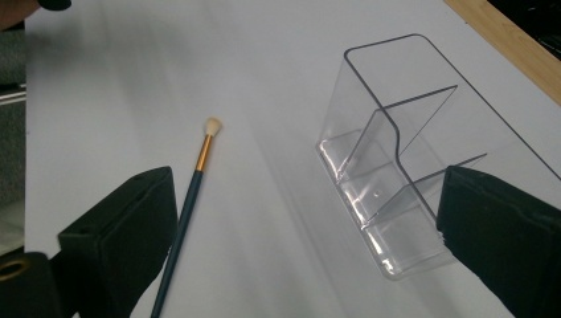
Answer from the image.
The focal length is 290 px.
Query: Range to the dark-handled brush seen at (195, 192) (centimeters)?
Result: Approx. 22.4 cm.
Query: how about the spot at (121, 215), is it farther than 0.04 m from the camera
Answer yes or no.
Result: Yes.
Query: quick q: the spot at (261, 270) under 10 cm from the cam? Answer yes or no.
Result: No.
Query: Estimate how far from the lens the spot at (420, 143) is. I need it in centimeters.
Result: Approx. 21.3 cm.
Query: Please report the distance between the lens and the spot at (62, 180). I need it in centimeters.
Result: Approx. 22.6 cm.
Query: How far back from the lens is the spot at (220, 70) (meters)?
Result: Approx. 0.297 m.
